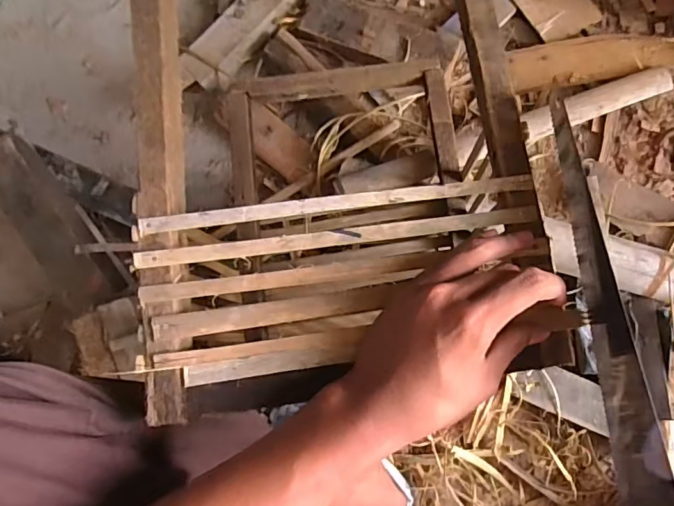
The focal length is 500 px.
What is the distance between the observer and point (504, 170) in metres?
0.35

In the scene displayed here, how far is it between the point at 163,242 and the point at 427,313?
192mm

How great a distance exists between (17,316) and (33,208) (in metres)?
0.19

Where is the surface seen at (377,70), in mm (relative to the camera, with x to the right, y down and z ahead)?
(57, -224, 646)

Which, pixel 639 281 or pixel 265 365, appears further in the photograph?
pixel 639 281

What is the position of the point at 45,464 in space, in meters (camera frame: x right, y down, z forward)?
(-0.163, 0.124, 0.313)

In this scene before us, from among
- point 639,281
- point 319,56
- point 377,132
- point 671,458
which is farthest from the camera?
point 319,56

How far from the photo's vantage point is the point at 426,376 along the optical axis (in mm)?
277

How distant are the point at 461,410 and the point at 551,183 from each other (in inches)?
19.79

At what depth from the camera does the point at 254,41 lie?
814 millimetres

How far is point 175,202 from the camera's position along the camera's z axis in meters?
0.38

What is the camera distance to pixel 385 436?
0.28 meters

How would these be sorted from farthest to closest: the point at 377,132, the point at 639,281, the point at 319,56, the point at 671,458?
the point at 319,56 > the point at 377,132 > the point at 639,281 > the point at 671,458

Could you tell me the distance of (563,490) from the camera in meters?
0.59

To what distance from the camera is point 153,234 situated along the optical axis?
1.216ft

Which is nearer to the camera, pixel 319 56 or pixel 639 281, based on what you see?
pixel 639 281

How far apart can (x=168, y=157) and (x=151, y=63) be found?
0.07 metres

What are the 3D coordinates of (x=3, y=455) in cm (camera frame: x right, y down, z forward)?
(-18.2, 11.5, 30.8)

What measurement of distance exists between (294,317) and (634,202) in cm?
53.8

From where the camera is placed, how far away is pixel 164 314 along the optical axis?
0.36 m

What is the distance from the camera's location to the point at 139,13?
1.316ft

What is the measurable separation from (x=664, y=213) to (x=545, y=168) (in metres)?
0.17

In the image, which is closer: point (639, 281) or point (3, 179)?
point (639, 281)
